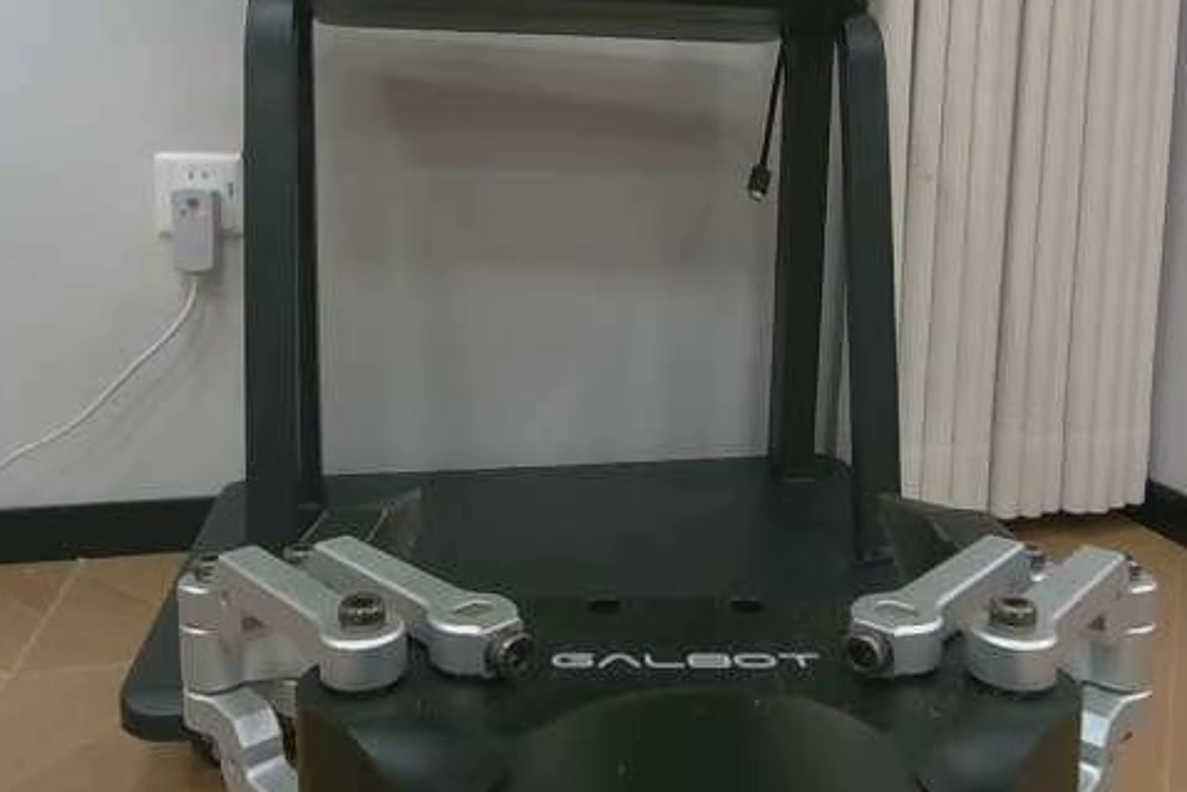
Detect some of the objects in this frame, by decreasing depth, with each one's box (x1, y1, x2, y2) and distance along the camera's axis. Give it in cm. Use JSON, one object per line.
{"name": "white wall socket", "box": [154, 151, 243, 236], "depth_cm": 100.7}
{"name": "white power adapter", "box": [171, 189, 221, 273], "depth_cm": 99.4}

